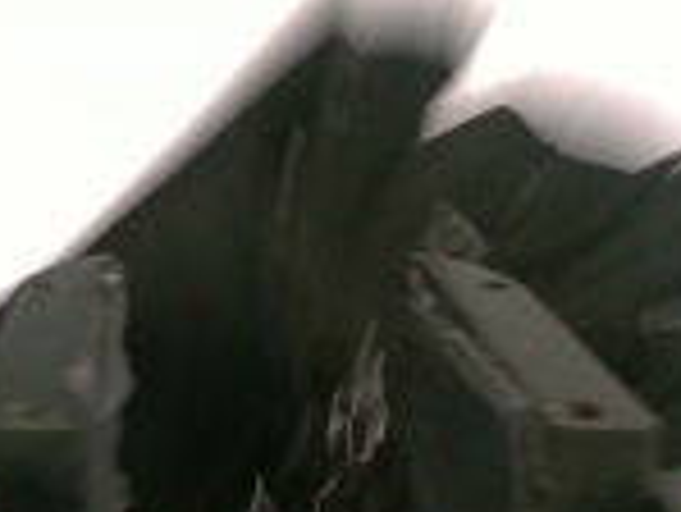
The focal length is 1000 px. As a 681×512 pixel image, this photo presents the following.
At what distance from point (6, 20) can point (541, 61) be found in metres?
0.108

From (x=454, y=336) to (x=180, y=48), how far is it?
12.5cm

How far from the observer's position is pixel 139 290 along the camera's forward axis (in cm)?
16.6

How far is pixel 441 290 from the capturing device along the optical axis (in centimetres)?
10.1

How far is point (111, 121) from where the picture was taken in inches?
7.44

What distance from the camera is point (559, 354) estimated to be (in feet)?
0.287

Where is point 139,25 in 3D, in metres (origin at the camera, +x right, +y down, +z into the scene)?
(-0.042, -0.047, 0.202)

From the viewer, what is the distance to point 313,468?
5.67 inches

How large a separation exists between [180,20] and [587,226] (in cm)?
9.0

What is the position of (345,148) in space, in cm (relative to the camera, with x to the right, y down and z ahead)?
(0.0, -1.9, 18.2)

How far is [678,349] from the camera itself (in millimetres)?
155

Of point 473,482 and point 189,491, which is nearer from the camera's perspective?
point 473,482

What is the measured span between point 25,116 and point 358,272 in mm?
74

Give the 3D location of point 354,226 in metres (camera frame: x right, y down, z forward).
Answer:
(0.002, -0.005, 0.173)

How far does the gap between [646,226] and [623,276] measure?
0.012 metres

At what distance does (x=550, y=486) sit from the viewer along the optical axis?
7.6 centimetres

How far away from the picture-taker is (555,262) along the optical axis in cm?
16.9

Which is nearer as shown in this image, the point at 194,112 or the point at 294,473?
the point at 294,473

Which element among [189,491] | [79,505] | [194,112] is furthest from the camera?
[194,112]

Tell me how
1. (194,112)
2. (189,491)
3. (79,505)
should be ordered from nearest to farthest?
1. (79,505)
2. (189,491)
3. (194,112)

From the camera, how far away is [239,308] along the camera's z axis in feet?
0.535

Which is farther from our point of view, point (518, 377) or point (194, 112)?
point (194, 112)

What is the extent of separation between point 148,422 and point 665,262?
0.086 m
